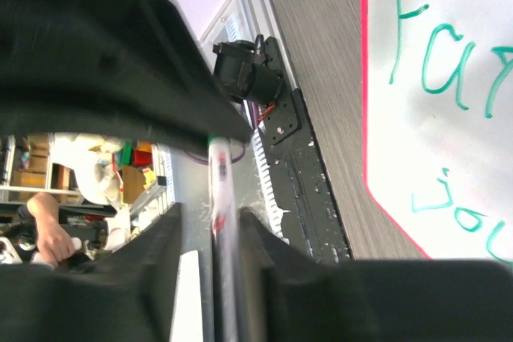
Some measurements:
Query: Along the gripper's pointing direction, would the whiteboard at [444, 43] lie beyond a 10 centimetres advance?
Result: no
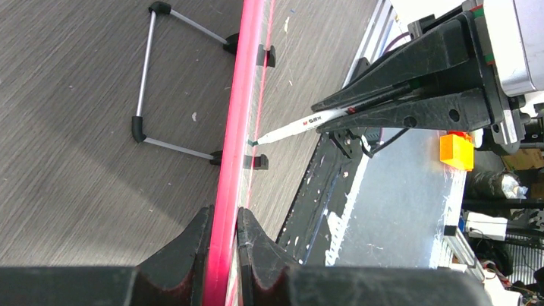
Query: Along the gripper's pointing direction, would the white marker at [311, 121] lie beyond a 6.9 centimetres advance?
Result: yes
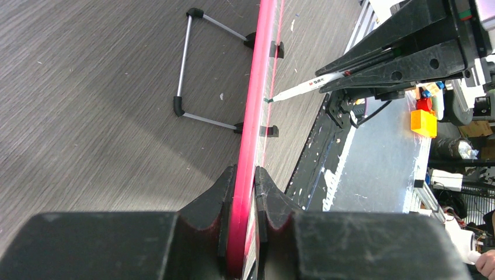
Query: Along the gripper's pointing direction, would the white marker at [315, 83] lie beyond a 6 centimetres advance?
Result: yes
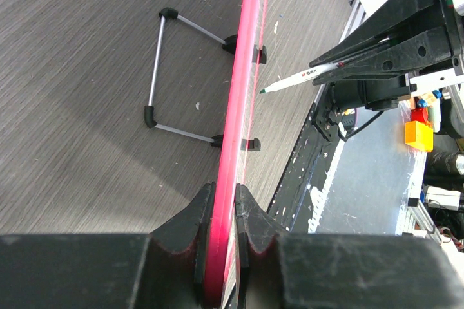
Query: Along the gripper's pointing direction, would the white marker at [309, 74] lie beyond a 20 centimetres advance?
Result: no
